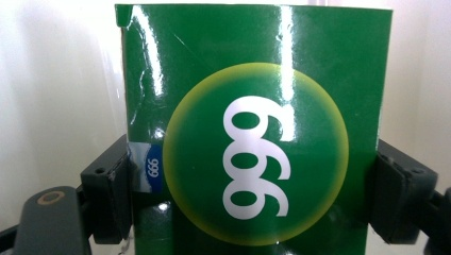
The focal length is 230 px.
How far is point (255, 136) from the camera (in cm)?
6.9
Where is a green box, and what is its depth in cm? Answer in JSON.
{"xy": [255, 64], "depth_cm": 6.6}
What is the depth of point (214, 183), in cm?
7.1
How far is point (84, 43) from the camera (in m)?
0.147
